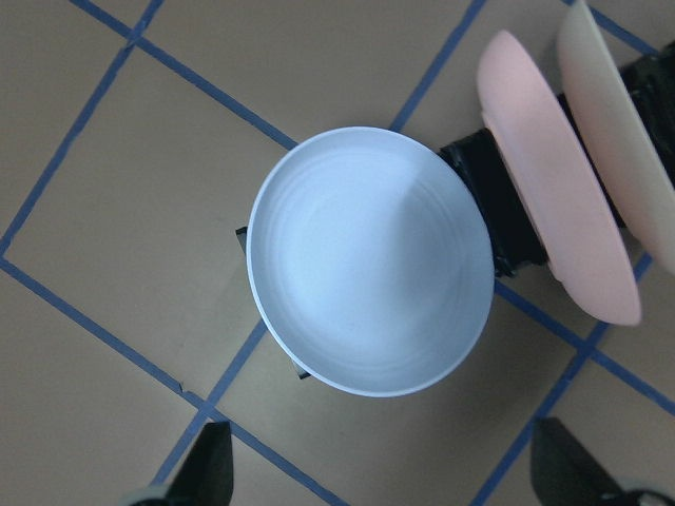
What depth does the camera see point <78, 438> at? 0.443 metres.
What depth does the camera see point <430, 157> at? 0.372 metres.
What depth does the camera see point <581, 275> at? 0.273 metres.
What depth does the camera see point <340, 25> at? 0.423 metres.
